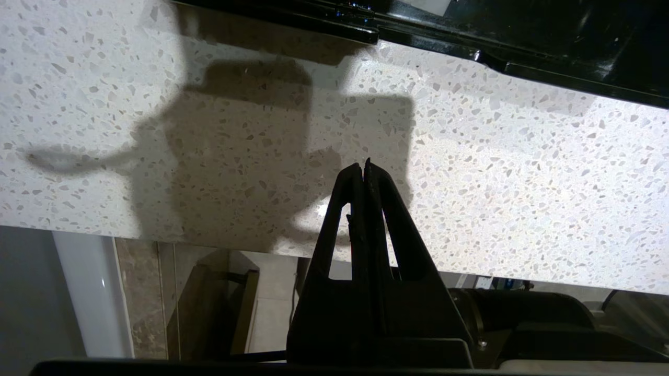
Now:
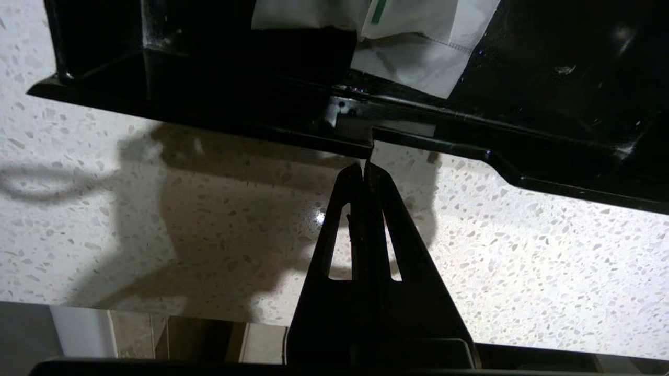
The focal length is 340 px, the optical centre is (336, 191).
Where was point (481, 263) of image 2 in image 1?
[478, 190]
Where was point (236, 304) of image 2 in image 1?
[253, 232]
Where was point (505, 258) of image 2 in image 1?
[500, 184]
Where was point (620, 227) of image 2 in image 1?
[605, 152]
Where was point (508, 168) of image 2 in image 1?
[495, 60]
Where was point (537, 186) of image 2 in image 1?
[522, 74]
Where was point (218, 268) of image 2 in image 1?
[236, 194]
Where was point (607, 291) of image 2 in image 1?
[596, 219]
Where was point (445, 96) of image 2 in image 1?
[441, 13]
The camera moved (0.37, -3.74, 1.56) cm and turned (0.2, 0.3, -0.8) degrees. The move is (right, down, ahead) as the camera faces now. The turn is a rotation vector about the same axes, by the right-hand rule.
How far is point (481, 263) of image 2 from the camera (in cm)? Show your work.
Same point in image 1: (478, 190)
Lens distortion: small
Without the rotation = (478, 190) rotated by (-0.2, -0.3, 0.8) degrees = (476, 193)
Disparity in y = 193 - 263 = -70 px
Pixels from centre = 193 - 191 = 2 px
Depth = (focal length * move down - pixels from centre * move ahead) / disparity = (340 * (-3.74) - 2 * 1.56) / (-70) = (-1271.6 - 3.12) / (-70) = -1274.72 / (-70) = 18.2 cm
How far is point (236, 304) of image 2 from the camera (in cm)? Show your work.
Same point in image 1: (253, 232)
Lens distortion: small
Without the rotation = (253, 232) rotated by (-0.2, -0.3, 0.8) degrees = (251, 232)
Disparity in y = 232 - 304 = -72 px
Pixels from centre = 232 - 191 = 41 px
Depth = (focal length * move down - pixels from centre * move ahead) / disparity = (340 * (-3.74) - 41 * 1.56) / (-72) = (-1271.6 - 63.96) / (-72) = -1335.56 / (-72) = 18.5 cm
